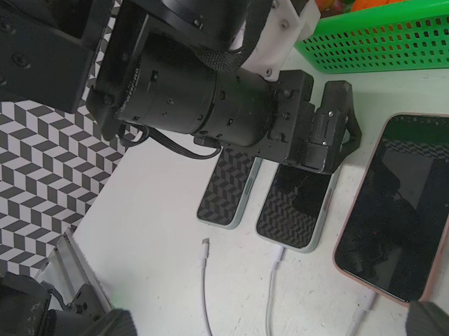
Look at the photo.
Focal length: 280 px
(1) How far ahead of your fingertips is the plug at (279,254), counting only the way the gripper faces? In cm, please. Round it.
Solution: 14 cm
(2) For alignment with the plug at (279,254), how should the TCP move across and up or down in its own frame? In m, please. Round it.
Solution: 0.03 m right, 0.12 m down
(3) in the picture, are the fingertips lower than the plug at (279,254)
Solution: yes
